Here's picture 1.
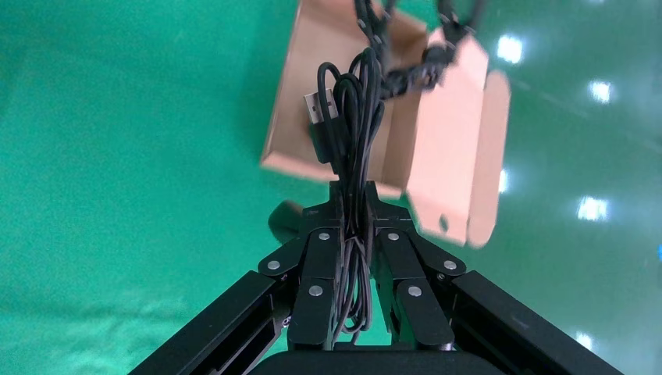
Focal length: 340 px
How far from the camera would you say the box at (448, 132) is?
516 mm
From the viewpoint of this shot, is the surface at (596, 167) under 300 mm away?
no
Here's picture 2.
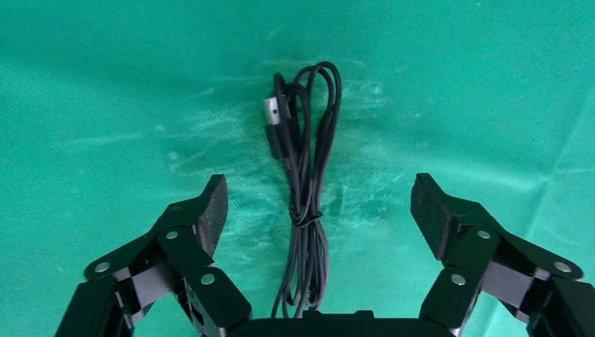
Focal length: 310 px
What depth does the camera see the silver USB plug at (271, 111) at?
154 mm
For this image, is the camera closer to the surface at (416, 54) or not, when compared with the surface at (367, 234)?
yes
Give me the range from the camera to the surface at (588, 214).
232 mm
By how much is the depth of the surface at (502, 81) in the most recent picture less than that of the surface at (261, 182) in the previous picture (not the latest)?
227 mm
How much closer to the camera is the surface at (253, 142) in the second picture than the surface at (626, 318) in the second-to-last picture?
526 mm
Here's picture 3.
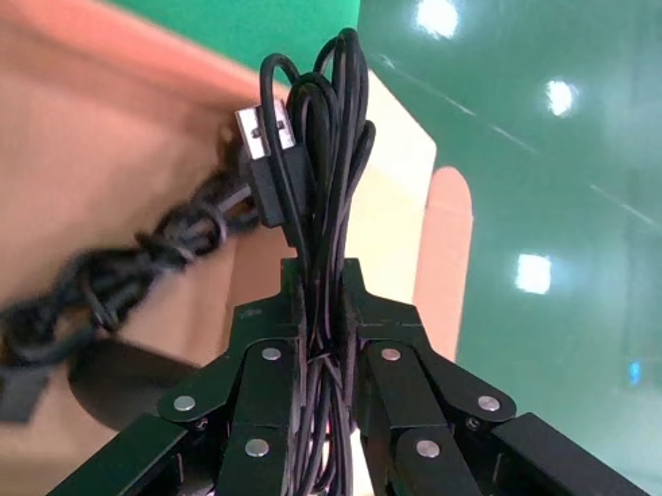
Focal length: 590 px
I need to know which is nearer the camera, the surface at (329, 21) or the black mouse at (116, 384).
the black mouse at (116, 384)
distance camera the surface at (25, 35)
281 mm
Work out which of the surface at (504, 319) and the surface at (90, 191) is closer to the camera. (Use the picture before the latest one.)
the surface at (90, 191)
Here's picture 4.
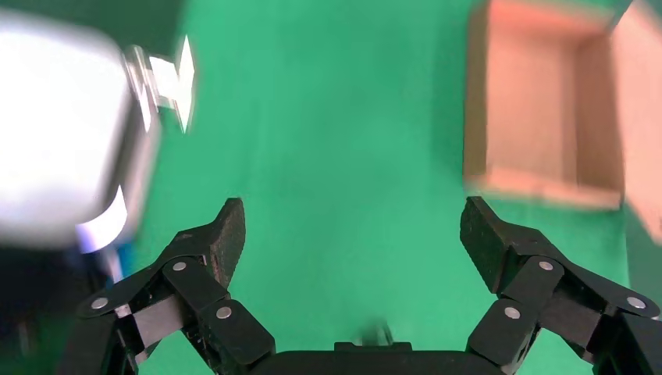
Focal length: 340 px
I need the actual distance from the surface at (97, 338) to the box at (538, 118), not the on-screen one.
503 mm
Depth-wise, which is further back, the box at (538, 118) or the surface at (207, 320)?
the box at (538, 118)
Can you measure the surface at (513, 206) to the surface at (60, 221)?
478 mm
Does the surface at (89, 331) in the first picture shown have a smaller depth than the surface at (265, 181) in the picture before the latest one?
no
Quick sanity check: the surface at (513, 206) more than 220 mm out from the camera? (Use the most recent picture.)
yes
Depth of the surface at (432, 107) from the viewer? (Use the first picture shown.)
494 mm
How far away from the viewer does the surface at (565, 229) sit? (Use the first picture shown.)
636 mm
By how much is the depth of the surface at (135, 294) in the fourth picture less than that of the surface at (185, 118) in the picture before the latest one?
253 mm
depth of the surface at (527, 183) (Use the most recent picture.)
385 mm
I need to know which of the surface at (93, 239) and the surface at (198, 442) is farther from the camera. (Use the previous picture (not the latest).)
the surface at (93, 239)
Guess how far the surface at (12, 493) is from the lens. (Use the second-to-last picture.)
268 mm
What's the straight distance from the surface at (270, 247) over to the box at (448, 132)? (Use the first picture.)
313 mm
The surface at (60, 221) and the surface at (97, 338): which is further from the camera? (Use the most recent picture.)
the surface at (60, 221)
